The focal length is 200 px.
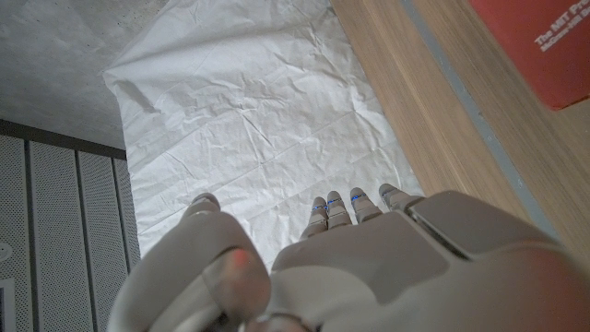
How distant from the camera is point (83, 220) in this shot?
1135mm

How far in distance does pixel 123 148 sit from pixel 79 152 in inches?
10.45

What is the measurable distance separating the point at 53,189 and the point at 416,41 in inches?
64.95

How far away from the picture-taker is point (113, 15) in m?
0.780

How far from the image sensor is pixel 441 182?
37.4 centimetres

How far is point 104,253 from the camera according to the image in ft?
3.849

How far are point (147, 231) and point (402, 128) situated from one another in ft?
2.588

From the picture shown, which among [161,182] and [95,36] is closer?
[161,182]

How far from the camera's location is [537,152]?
183mm

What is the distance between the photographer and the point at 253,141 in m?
0.608

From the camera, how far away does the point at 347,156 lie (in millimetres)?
534

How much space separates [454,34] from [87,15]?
45.71 inches

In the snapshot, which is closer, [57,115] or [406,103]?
[406,103]

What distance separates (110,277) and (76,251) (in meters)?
0.213

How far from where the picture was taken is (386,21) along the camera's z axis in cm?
34.4

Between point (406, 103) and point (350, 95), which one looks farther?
point (350, 95)

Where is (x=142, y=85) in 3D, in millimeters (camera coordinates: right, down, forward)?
(-576, -314, 767)

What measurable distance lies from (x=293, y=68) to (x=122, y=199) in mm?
1467

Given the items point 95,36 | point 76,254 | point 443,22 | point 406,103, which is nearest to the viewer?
point 443,22

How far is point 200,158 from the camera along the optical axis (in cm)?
64.8

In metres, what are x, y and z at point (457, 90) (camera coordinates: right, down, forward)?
(0.196, -0.095, 0.248)

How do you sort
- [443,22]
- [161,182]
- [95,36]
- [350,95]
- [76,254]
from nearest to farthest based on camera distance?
[443,22] → [350,95] → [161,182] → [95,36] → [76,254]

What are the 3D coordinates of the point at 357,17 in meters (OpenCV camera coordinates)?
(0.137, -0.326, 0.458)
